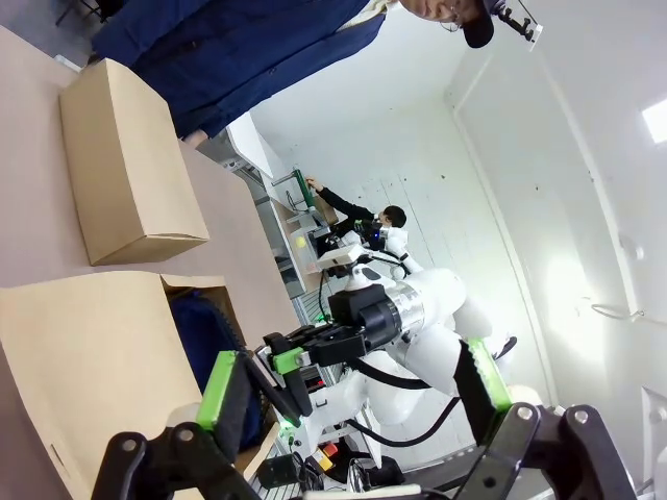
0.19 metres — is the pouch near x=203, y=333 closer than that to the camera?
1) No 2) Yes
1) No
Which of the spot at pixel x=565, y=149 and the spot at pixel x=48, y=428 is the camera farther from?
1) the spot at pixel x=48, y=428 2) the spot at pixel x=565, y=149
2) the spot at pixel x=565, y=149
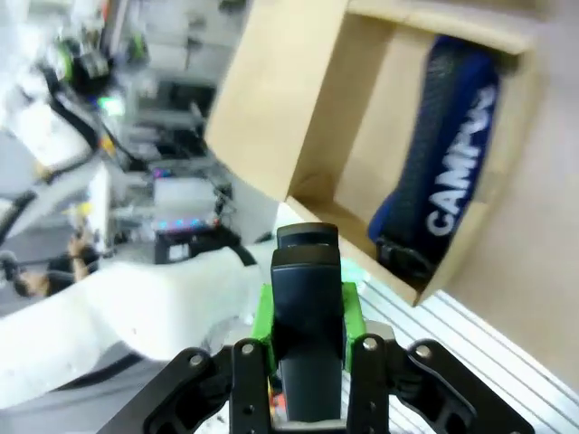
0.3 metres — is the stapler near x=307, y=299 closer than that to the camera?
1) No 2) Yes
2) Yes
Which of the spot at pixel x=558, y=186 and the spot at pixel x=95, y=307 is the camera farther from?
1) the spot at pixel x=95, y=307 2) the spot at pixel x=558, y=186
1) the spot at pixel x=95, y=307
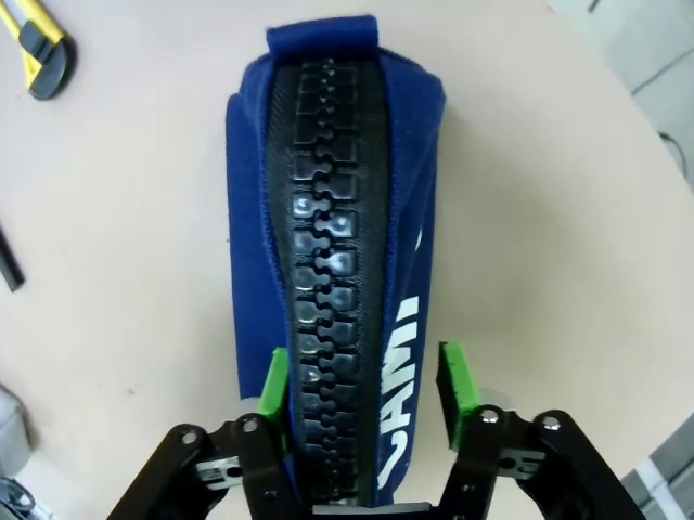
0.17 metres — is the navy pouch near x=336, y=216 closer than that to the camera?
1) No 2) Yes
2) Yes
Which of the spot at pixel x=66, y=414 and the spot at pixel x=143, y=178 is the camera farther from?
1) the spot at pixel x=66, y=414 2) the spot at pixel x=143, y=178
1) the spot at pixel x=66, y=414
